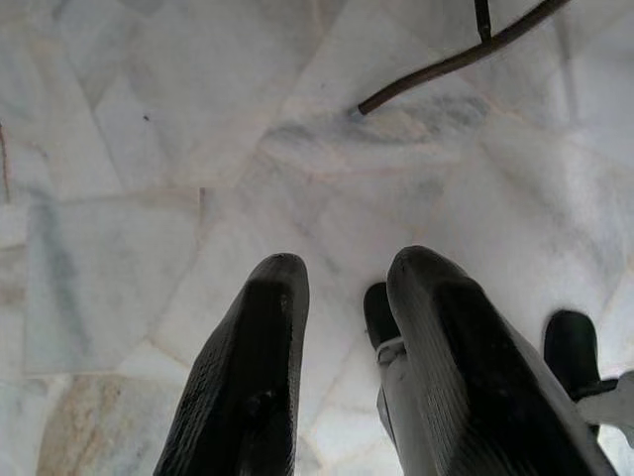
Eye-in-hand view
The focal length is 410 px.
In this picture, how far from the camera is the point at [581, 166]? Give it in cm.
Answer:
67.4cm.
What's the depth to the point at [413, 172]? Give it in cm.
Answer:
I'd estimate 69.8cm.
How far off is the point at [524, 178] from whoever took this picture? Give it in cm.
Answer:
Roughly 67.9cm from the viewpoint.
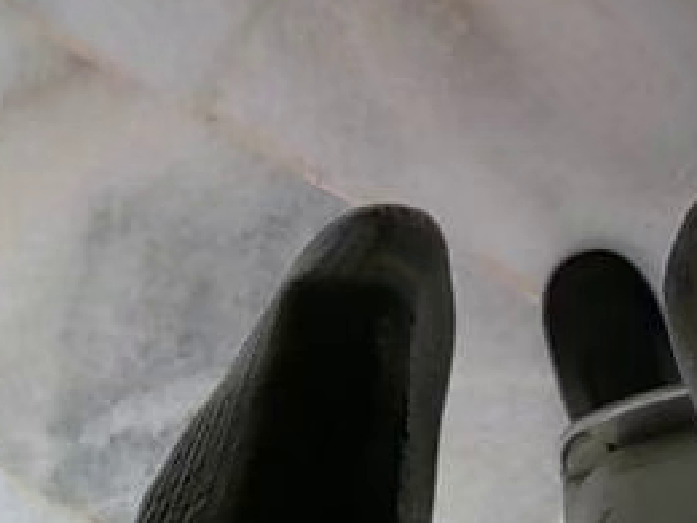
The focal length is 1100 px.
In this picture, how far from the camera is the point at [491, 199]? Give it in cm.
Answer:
67.2cm.
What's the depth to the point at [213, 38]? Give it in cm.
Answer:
I'd estimate 70.4cm.
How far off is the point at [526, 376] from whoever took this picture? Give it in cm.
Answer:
Roughly 67.2cm from the viewpoint.
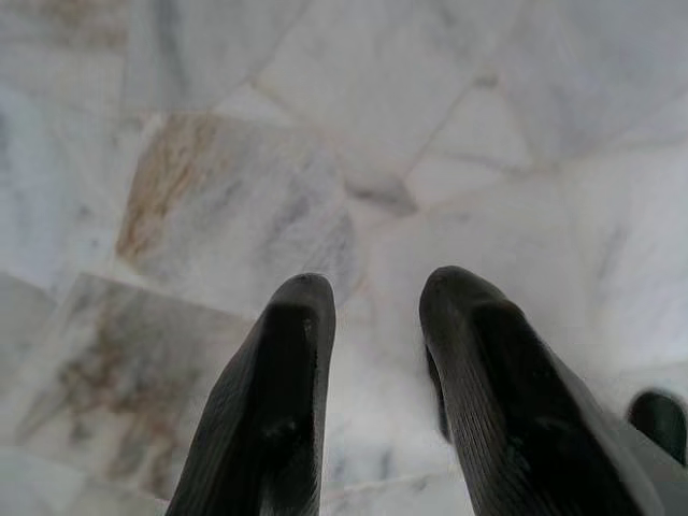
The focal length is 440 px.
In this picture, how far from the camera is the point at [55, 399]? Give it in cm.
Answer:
79.8cm.
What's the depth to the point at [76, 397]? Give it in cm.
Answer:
I'd estimate 78.8cm.
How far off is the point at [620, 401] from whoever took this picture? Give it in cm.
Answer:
Roughly 62.9cm from the viewpoint.
